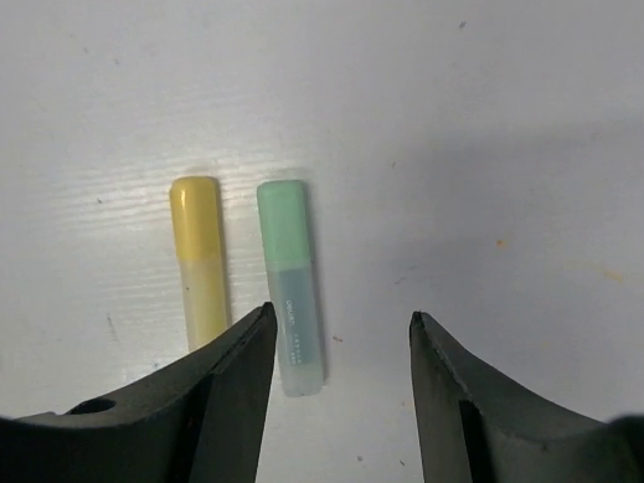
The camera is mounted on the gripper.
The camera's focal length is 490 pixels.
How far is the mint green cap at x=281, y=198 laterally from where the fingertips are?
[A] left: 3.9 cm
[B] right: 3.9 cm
A
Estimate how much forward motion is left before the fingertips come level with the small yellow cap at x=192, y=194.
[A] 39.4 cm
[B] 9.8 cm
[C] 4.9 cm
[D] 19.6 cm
B
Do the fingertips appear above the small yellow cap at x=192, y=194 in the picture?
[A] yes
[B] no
B
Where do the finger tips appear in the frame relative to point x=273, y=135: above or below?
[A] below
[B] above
A
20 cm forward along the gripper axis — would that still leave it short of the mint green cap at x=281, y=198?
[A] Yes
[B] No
B
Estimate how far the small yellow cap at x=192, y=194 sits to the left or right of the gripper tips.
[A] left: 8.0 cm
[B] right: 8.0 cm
A
